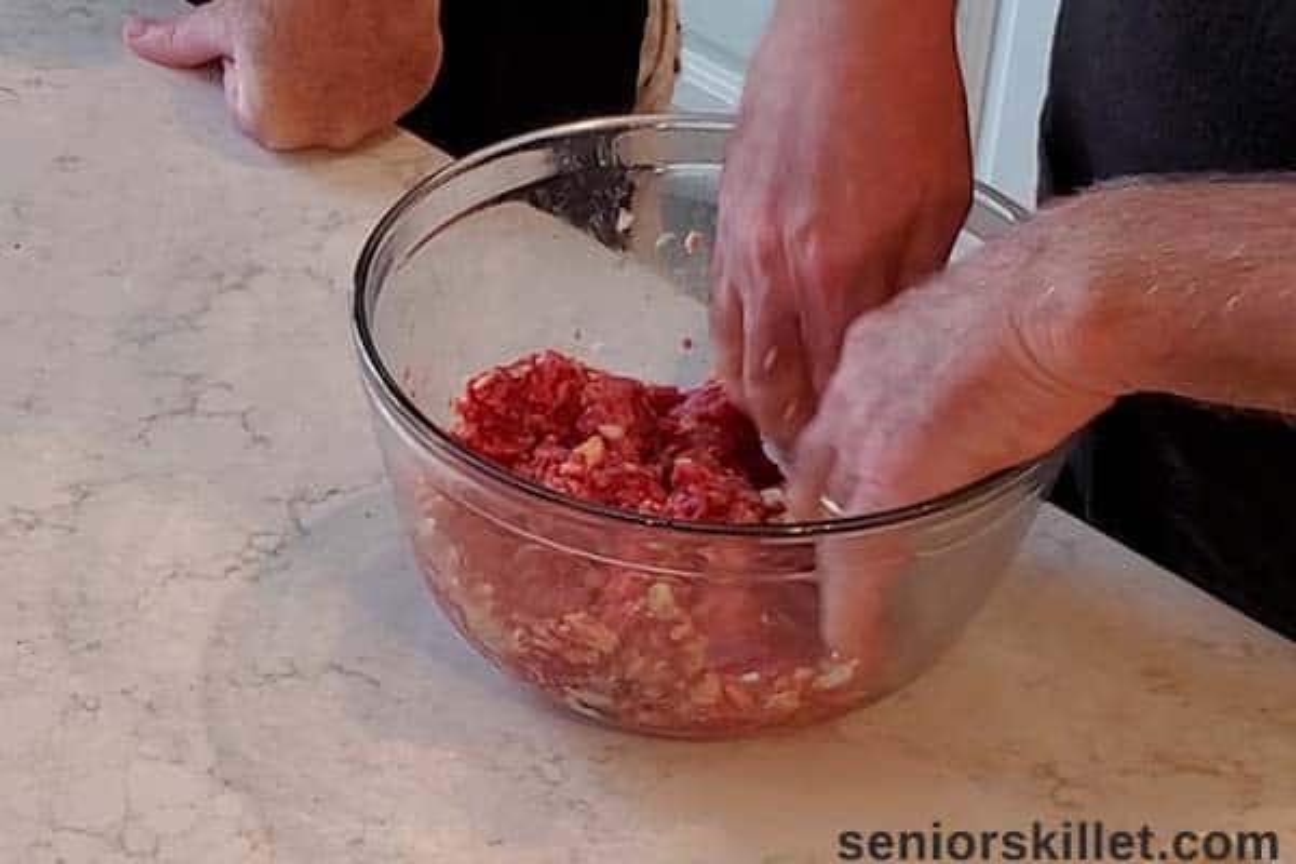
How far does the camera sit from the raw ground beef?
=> 111.5 cm
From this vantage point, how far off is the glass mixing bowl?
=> 110.2 cm
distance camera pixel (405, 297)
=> 126.8 cm
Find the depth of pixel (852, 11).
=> 122.7 cm
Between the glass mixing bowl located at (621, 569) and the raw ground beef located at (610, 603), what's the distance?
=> 1.8 cm
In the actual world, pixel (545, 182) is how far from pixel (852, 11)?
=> 16.5 cm
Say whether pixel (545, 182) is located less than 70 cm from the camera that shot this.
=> no
